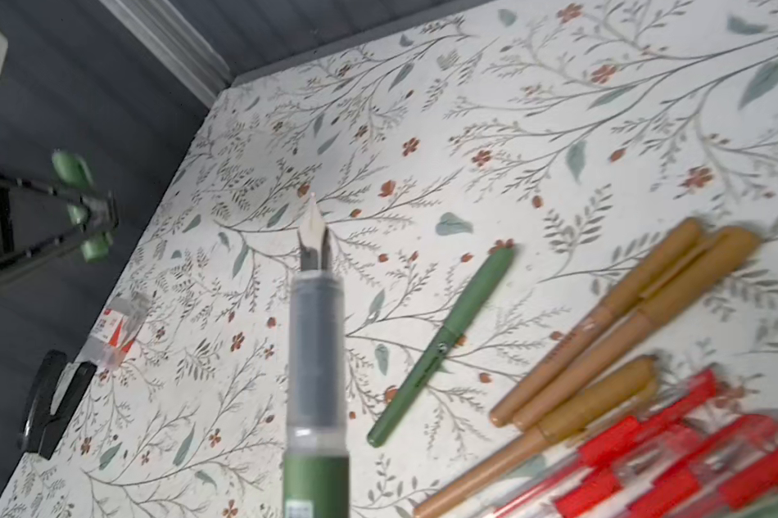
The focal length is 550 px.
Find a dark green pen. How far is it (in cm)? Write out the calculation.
Position in the image: (499, 261)
Endpoints: (369, 443), (510, 246)
Size in the image = √((510 - 369)² + (443 - 246)²) = 242 px
Physical size ≈ 14.1 cm
Depth = focal length · physical size / size in the image = 550 · 14.1 / 242 = 32.0 cm
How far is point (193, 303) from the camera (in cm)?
55.2
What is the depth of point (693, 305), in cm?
26.3
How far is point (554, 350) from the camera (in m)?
0.285
